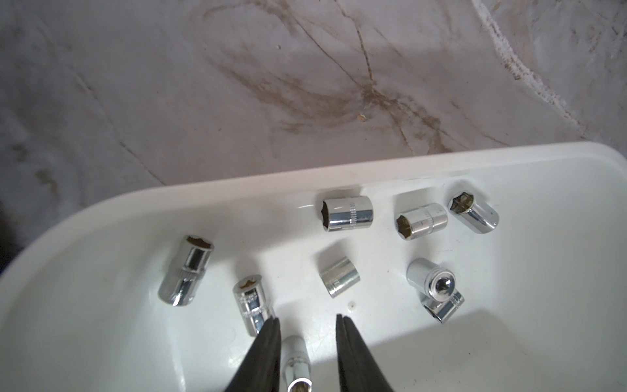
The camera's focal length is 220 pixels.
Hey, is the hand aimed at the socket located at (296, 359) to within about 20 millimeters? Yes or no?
No
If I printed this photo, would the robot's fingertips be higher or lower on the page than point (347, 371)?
Higher
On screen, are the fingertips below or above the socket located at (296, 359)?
Above
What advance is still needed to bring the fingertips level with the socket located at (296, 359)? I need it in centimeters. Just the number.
0.9
